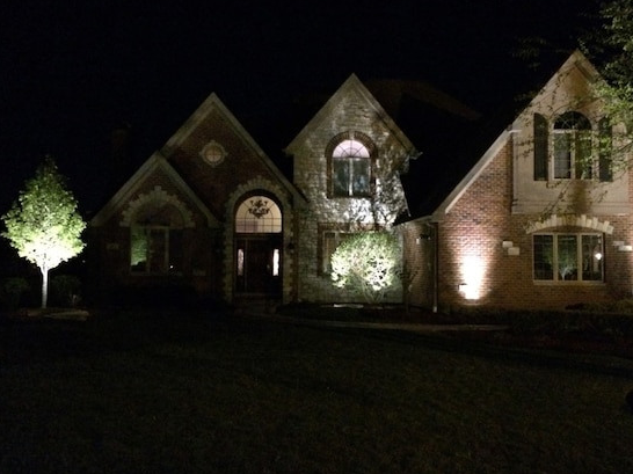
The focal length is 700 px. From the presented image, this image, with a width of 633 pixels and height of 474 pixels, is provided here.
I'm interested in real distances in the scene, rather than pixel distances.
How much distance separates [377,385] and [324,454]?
3.11 meters

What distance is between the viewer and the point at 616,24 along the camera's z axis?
467 inches

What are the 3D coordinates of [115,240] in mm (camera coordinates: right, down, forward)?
(-6107, 105, 21312)

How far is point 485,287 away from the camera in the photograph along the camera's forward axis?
61.3 feet

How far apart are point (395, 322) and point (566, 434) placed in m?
9.98

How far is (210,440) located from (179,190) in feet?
51.6

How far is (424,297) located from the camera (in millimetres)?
19920

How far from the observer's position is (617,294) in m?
18.8

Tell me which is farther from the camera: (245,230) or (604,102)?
(245,230)

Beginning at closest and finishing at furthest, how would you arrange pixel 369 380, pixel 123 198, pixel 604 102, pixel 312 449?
pixel 312 449 < pixel 369 380 < pixel 604 102 < pixel 123 198

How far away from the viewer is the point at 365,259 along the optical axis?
1926 centimetres

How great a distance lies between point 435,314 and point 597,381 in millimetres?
8186

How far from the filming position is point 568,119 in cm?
1866

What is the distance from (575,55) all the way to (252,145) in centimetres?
996

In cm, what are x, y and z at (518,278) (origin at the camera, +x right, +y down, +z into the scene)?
(544, 112, 1871)

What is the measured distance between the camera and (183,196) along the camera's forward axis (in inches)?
844

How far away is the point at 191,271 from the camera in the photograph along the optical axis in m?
21.5

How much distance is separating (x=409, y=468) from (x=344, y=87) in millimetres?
18097

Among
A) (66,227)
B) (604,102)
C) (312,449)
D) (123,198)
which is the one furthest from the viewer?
(123,198)

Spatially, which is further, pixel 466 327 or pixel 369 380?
pixel 466 327

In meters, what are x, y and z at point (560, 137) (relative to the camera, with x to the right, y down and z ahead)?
(6.47, -2.64, 18.44)

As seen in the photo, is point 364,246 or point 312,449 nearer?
point 312,449

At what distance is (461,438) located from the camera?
6.64 metres
